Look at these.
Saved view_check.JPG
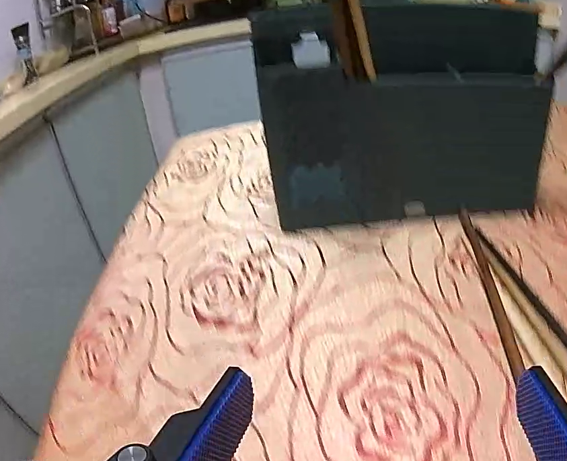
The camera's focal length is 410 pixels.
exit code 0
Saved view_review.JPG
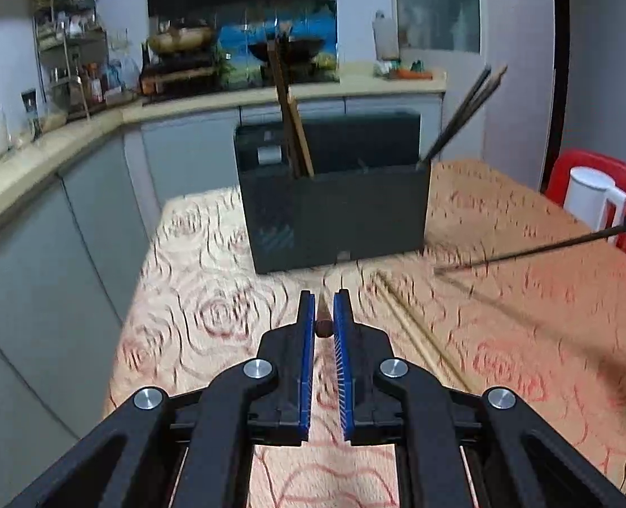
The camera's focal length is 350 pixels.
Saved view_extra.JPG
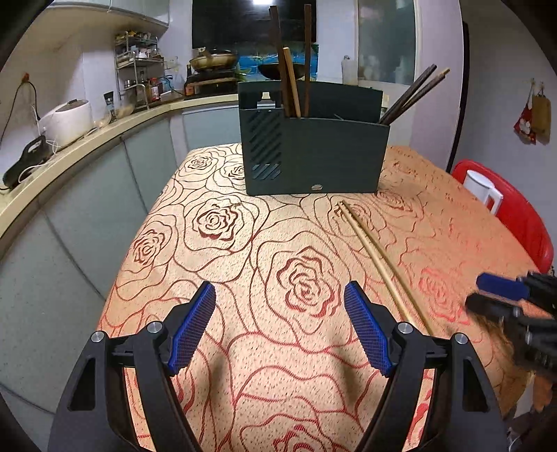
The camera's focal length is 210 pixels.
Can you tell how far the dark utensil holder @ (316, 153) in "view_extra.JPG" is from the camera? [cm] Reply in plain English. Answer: Roughly 27.5 centimeters from the viewpoint.
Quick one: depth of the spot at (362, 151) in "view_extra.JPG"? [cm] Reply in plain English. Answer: Maybe 27.2 centimeters.
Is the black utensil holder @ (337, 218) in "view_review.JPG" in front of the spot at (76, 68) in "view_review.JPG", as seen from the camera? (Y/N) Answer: Y
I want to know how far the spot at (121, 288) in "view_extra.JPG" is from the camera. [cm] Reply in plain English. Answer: Estimated at 17.7 centimeters.
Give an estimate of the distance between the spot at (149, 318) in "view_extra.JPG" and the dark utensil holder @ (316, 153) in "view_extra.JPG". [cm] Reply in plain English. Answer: roughly 27.4 centimeters
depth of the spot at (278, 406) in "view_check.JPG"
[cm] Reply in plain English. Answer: Approximately 19.6 centimeters.
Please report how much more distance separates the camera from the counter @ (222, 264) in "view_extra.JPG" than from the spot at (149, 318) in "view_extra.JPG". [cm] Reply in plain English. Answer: The counter @ (222, 264) in "view_extra.JPG" sits 5.4 centimeters further back.
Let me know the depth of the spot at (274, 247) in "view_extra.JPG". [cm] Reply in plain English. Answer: Looks like 22.9 centimeters.
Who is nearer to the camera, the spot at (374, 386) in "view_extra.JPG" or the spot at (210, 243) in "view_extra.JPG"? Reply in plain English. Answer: The spot at (374, 386) in "view_extra.JPG" is closer to the camera.
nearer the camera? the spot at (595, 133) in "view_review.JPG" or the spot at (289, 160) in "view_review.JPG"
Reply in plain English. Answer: The spot at (289, 160) in "view_review.JPG" sits closer.
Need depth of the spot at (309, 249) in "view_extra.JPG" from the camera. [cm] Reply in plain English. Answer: It's 22.5 centimeters away.
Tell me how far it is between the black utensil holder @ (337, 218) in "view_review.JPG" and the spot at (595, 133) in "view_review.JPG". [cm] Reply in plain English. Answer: About 230.1 centimeters apart.
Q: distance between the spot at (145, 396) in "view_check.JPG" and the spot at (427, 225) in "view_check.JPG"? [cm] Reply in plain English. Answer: Just about 23.2 centimeters.
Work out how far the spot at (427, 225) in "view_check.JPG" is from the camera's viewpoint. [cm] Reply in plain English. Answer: I'd say 30.4 centimeters.
